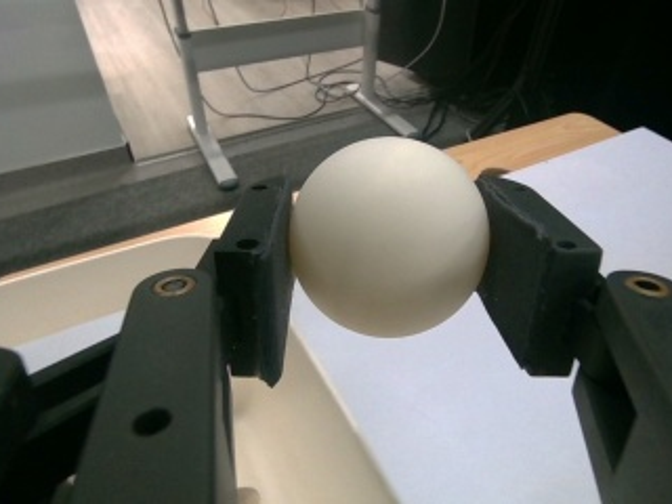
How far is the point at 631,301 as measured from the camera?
0.069 meters

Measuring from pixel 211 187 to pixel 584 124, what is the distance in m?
1.239

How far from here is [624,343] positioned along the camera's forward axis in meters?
0.065

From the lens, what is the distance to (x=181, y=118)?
77.81 inches

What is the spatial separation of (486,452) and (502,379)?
6.1 cm

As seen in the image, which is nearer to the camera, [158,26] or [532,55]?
[532,55]

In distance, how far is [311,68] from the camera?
8.001 ft

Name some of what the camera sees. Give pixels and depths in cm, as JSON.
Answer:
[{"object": "white ball", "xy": [387, 238], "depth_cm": 9.5}]

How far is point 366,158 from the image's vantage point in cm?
10.1

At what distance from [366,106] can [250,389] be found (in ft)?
6.412

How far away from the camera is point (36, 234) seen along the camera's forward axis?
1398 mm

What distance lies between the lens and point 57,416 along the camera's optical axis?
0.066 m

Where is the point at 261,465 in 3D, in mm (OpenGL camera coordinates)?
(-45, -129, -277)

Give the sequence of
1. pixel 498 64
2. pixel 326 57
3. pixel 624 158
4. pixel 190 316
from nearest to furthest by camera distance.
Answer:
pixel 190 316
pixel 624 158
pixel 498 64
pixel 326 57

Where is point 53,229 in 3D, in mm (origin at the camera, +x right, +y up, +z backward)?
(-864, 68, -1416)

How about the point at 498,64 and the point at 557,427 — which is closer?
the point at 557,427

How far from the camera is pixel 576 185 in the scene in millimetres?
516

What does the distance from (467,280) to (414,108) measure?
2177 mm
